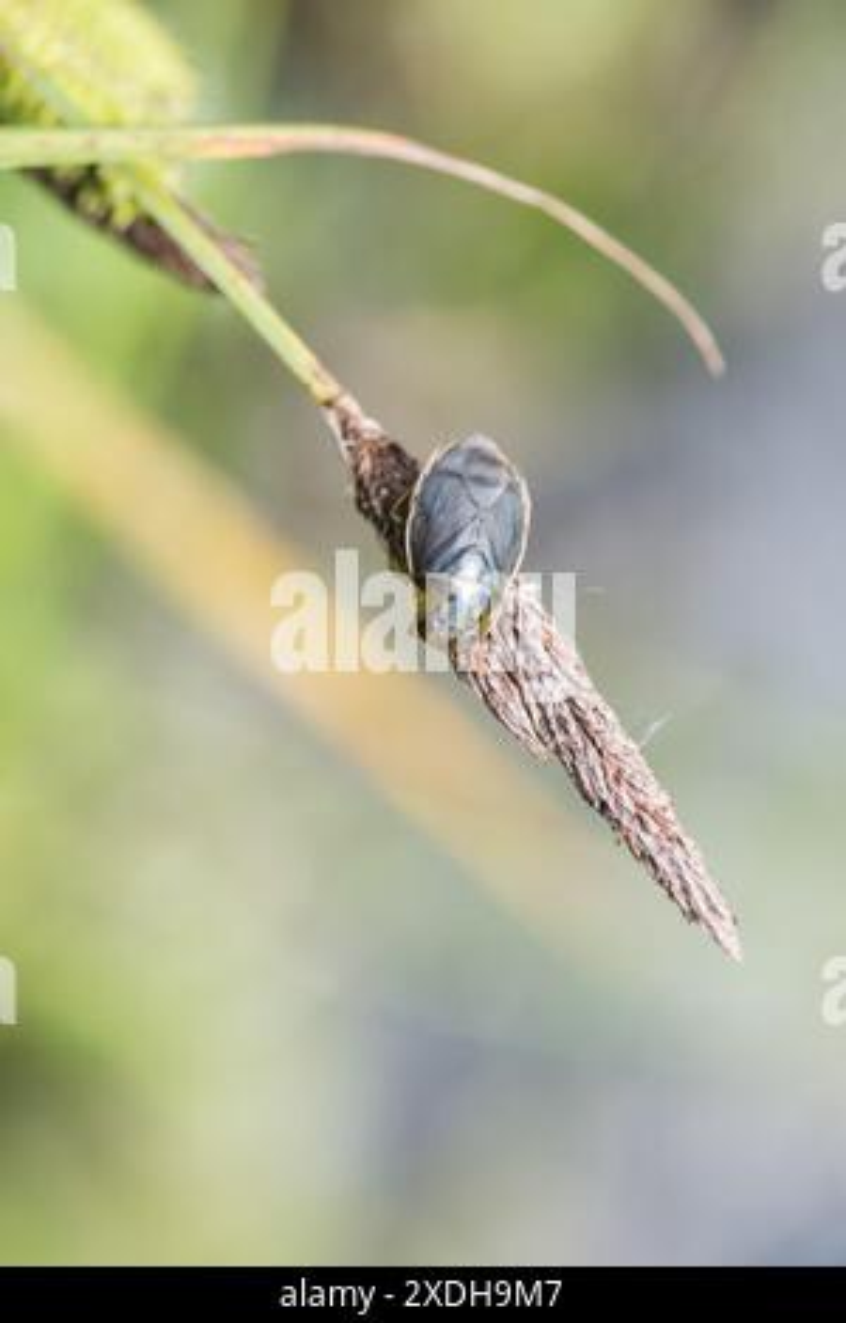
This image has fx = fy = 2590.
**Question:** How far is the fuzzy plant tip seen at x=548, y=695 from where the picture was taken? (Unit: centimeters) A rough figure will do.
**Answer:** 14

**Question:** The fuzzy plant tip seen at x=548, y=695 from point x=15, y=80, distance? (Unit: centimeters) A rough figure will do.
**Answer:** 5

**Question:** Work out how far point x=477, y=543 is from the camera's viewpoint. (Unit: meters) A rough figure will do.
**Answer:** 0.15

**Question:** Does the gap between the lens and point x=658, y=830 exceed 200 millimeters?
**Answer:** no

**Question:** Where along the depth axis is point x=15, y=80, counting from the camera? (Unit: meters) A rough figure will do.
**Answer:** 0.15

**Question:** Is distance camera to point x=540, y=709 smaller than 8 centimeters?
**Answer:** no

